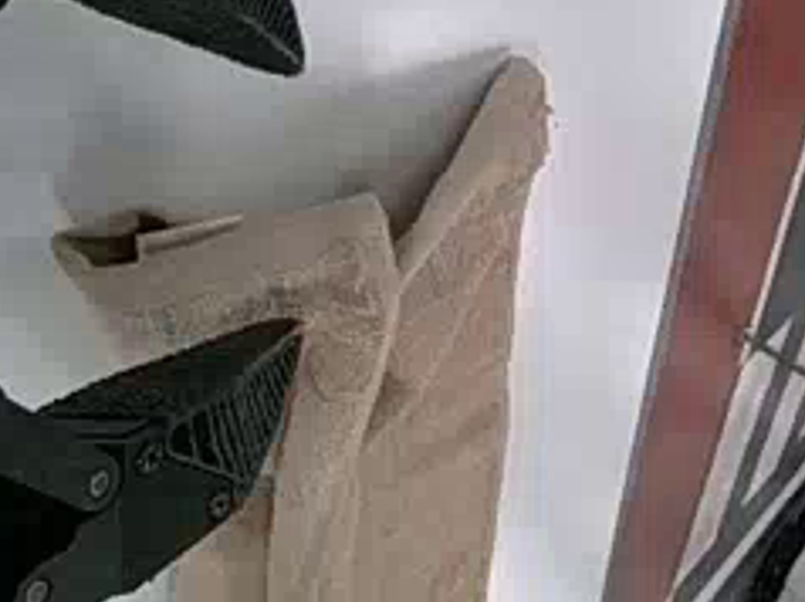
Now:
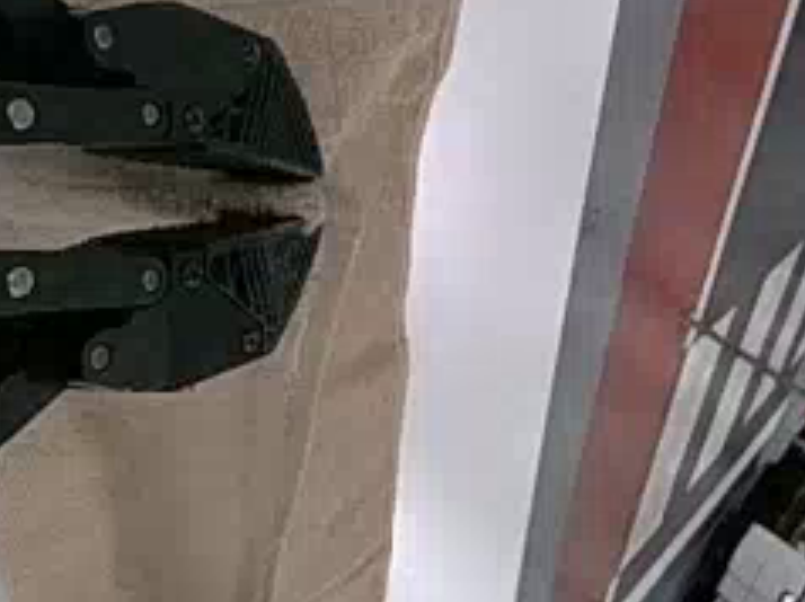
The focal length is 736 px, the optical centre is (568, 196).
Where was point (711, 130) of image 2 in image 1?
[766, 142]
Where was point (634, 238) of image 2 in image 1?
[689, 253]
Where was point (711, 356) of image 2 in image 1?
[766, 371]
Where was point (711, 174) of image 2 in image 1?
[766, 186]
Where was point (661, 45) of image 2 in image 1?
[716, 59]
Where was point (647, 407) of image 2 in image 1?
[702, 422]
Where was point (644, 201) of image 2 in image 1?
[699, 215]
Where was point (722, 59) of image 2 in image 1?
[776, 71]
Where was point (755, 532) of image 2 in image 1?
out of view
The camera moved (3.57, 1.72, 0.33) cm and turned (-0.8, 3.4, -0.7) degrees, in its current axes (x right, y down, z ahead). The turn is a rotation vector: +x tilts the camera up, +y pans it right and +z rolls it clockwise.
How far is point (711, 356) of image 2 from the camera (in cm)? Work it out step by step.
Match in image 1: (766, 371)
Lens distortion: small
Without the rotation = (766, 371) rotated by (0.8, -3.4, 0.7) degrees = (717, 360)
Parallax in x = 717 - 711 = 6 px, too small to triangulate
Depth by eye ~ 445.8 cm
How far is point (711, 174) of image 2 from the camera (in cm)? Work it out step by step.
Match in image 1: (766, 186)
Lens distortion: small
Without the rotation = (766, 186) rotated by (0.8, -3.4, 0.7) degrees = (720, 178)
Parallax in x = 720 - 711 = 9 px, too small to triangulate
Depth by eye ~ 304.7 cm
